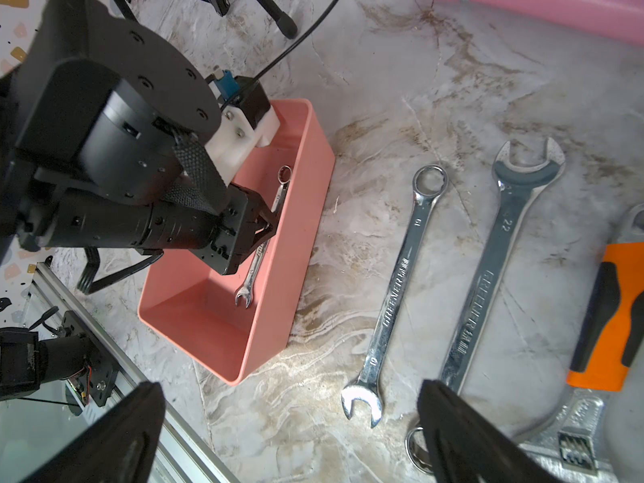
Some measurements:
the long combination wrench at pixel x=522, y=183 lateral offset from jaws = 0.18 metres to the right.
up/down move to align with the long combination wrench at pixel x=522, y=183 (tool frame) = 0.03 metres up.
end effector tip to the salmon-pink storage box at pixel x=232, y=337 distance = 0.23 metres.
